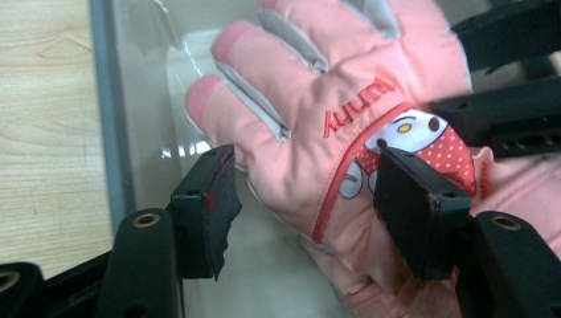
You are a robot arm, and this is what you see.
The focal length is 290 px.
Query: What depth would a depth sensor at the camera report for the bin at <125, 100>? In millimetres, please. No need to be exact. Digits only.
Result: 106
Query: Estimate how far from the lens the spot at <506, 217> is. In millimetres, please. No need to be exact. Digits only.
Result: 61
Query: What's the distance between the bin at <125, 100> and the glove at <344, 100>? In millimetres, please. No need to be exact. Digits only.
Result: 80
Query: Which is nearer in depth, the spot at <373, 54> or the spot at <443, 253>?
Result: spot at <443, 253>
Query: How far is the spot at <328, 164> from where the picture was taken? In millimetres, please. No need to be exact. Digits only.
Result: 95
